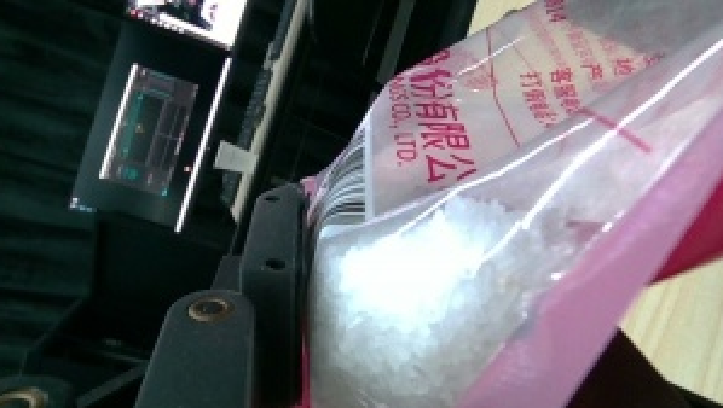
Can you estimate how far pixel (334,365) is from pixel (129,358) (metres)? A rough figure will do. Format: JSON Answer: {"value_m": 1.8}
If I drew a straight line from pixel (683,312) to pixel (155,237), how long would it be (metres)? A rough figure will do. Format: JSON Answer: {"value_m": 1.6}
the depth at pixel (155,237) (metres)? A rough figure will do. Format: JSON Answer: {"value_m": 1.7}
